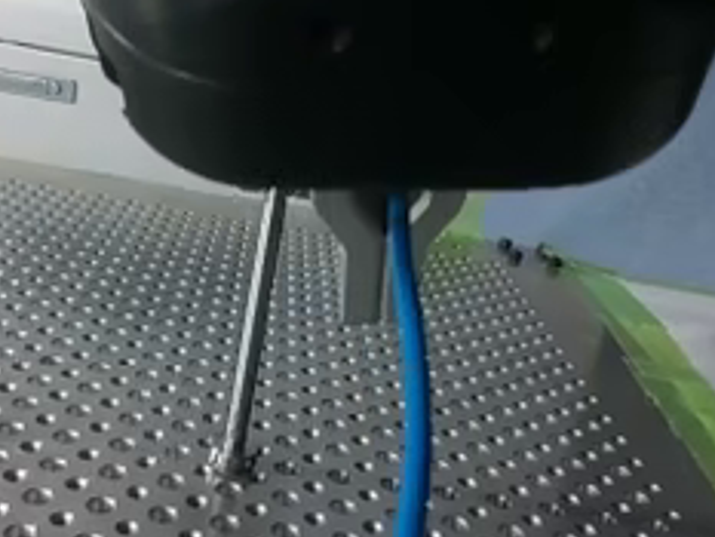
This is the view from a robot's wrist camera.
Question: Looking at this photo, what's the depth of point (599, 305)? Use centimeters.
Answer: roughly 62.2 cm

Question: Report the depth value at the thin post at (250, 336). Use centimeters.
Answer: roughly 31.9 cm

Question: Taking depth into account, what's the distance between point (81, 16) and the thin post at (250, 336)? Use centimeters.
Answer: roughly 106.0 cm

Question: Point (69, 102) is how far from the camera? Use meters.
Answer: roughly 1.101 m

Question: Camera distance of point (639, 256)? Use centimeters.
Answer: roughly 88.1 cm

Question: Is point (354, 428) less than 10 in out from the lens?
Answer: no

